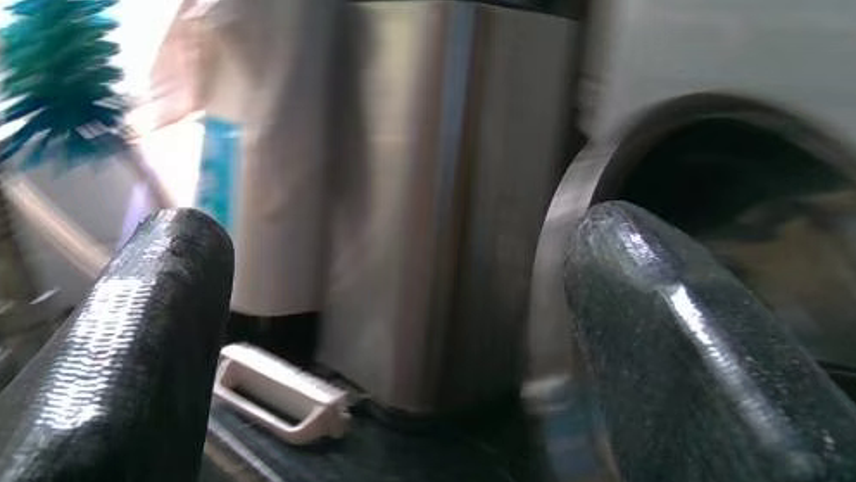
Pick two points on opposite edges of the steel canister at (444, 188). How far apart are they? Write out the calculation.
Physical size ~ 21.3 cm
Edge pixels: (416, 412), (469, 3)
Apparent size = sqrt((469 - 416)**2 + (412 - 3)**2) = 412 px
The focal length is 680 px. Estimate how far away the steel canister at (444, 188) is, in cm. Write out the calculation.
Depth = focal length * physical size / apparent size = 680 * 21.3 / 412 = 35.2 cm
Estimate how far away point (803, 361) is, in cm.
6.4
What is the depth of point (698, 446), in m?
0.066
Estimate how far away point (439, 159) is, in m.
0.350
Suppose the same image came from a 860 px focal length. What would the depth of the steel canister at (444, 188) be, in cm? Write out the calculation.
Depth = focal length * physical size / apparent size = 860 * 21.3 / 412 = 44.5 cm
